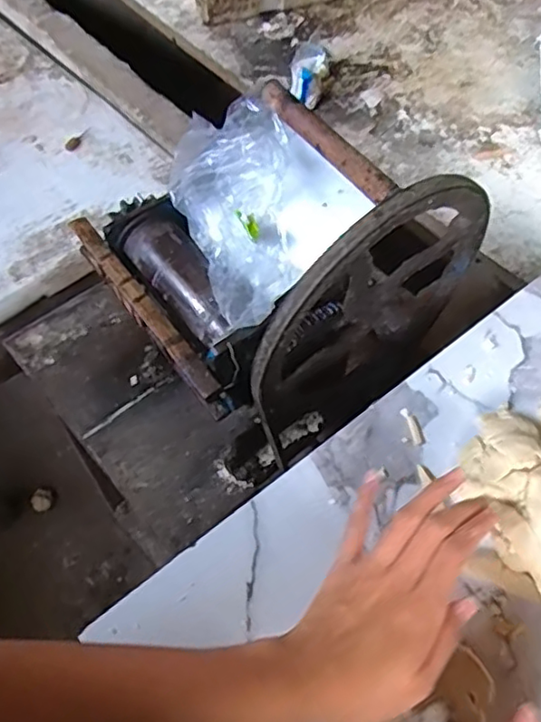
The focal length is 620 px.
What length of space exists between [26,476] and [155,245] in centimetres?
90.2

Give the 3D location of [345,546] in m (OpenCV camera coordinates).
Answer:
(0.046, 0.112, 0.384)

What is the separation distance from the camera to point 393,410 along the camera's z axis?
0.49 m

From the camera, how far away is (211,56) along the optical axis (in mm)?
1095

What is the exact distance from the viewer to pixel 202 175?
21.11 inches

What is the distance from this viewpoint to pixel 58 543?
4.160 feet

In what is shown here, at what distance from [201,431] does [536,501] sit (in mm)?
405

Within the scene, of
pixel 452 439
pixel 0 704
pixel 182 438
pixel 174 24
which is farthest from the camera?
pixel 174 24

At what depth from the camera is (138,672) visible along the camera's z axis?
322 mm

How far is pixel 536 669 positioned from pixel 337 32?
110.6 centimetres

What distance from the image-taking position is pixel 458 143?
97.7cm

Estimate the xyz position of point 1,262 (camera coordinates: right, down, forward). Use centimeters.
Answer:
(-37.1, -13.8, 85.5)

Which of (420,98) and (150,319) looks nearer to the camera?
(150,319)

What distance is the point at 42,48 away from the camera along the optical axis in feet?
3.74

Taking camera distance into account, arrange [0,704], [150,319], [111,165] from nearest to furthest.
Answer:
[0,704], [150,319], [111,165]

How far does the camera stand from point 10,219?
35.58 inches

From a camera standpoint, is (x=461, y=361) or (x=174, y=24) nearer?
(x=461, y=361)

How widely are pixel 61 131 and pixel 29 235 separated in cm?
22.1

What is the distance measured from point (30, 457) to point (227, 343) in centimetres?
95.0

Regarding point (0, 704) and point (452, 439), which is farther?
point (452, 439)

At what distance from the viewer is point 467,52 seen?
3.646 feet

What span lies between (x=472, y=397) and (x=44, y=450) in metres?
1.03

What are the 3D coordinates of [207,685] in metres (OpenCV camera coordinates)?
(-0.031, 0.162, 0.323)
